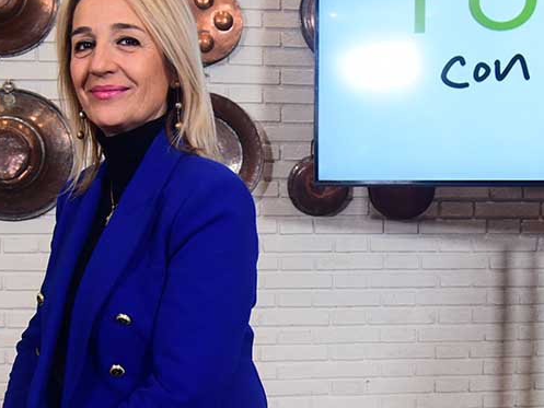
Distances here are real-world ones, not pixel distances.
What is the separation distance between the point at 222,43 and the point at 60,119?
53cm

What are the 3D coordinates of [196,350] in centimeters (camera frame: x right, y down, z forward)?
(-10, 20, 118)

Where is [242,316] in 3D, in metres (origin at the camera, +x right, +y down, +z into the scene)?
(-0.04, 0.16, 1.24)

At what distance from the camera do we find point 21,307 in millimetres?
2646

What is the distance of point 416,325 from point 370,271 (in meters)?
0.23

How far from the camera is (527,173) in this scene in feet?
6.55

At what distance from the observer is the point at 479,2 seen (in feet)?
6.63

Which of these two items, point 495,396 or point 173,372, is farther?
point 495,396

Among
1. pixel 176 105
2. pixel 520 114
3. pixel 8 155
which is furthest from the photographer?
pixel 8 155

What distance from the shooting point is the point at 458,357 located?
106 inches

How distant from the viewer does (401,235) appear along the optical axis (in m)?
2.69

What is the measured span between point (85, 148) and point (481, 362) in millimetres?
1637

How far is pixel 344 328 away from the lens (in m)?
2.69

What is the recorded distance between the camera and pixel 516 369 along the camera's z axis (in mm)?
2710

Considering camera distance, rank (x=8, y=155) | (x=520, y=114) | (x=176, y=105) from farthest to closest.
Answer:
(x=8, y=155)
(x=520, y=114)
(x=176, y=105)

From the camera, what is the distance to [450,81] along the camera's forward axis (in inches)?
80.7

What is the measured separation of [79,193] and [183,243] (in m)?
0.35

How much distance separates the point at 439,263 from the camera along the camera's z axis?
2.69m

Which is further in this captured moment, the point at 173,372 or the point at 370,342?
the point at 370,342

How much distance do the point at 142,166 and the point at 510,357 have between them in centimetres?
178

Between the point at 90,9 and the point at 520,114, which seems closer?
the point at 90,9

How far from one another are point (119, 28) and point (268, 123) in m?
1.33

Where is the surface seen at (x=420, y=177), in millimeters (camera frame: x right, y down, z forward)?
(366, -63, 2095)
